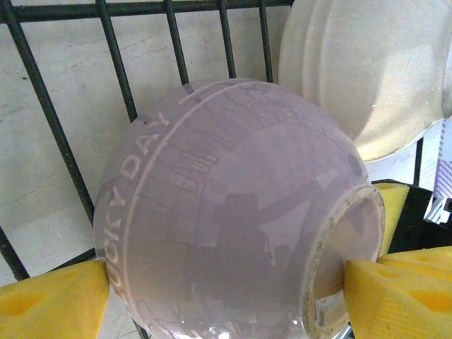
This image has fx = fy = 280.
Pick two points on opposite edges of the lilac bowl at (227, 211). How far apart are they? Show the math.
Actual span: about 9.6 cm
Edges: (95, 209), (383, 209)
Span in pixels = 383 - 95 = 288 px
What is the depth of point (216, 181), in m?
0.075
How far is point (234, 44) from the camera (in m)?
0.155
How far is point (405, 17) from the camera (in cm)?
11.3
